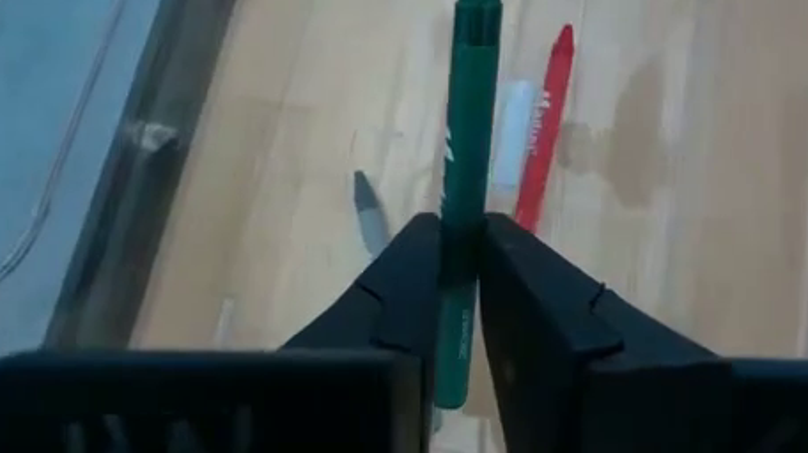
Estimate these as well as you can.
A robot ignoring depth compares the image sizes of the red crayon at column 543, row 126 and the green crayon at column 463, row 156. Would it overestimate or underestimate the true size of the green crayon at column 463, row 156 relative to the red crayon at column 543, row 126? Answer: overestimate
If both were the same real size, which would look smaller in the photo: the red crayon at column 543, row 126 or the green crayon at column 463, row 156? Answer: the red crayon
